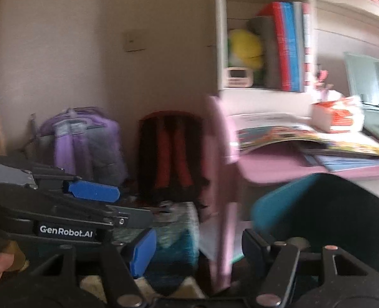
1. For this image, is the grey-green book stand at (372,79) less than 0.28 m away from the camera? Return a boolean.
false
2. If I'm looking through this camera, how far away is the white-and-orange tissue box at (337,114)?
~0.48 m
3. Can you tell how far the open colourful picture book at (293,133) is from the camera?
~0.43 m
4. What's the z-distance of the point at (24,62) from the camera?
~0.81 m
5. the depth at the point at (376,151)?
~0.41 m
6. How far is the open colourful picture book at (293,133) from the grey-green book stand at (372,79)?
~0.63 m
7. need distance the white-and-orange tissue box at (337,114) to the point at (370,171)
~0.17 m
